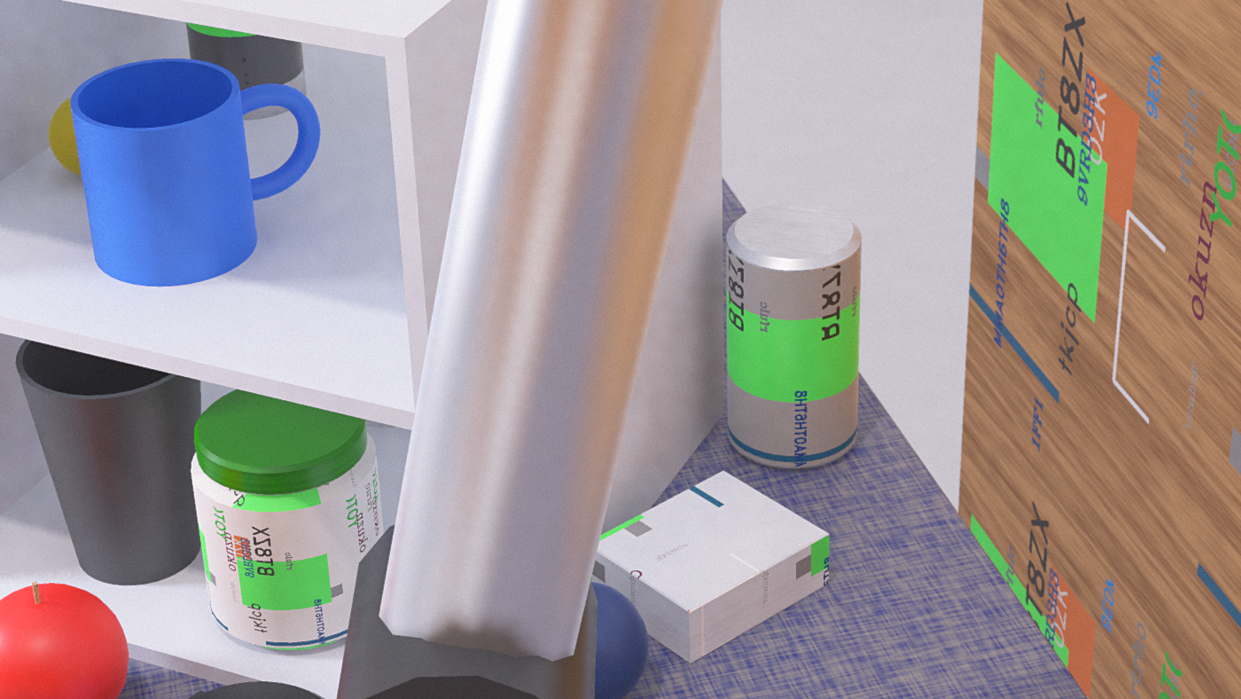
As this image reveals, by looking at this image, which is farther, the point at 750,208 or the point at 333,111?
the point at 750,208

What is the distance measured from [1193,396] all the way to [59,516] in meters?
0.61

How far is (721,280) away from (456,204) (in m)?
0.54

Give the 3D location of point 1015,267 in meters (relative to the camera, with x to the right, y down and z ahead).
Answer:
(0.251, -0.052, 1.616)

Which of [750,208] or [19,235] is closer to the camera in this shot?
[19,235]

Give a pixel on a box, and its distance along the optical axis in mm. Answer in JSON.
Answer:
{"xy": [712, 563], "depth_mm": 1164}

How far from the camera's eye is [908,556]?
1.22 m

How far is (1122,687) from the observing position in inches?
61.45

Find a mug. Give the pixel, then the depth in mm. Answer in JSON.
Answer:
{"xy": [180, 172], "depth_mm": 1082}

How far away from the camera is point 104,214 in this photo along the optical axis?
1.10 m

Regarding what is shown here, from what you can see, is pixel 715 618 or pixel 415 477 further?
pixel 715 618

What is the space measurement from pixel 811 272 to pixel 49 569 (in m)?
0.39

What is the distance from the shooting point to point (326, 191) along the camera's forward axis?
46.47 inches

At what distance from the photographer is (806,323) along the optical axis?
1.23m

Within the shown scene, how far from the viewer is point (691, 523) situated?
3.908 feet

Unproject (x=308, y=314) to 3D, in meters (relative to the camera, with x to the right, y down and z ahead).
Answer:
(-0.133, -0.015, 1.084)

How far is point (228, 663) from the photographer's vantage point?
1146mm

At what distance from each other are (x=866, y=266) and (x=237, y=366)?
1.84m

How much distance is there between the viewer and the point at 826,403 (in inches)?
49.56
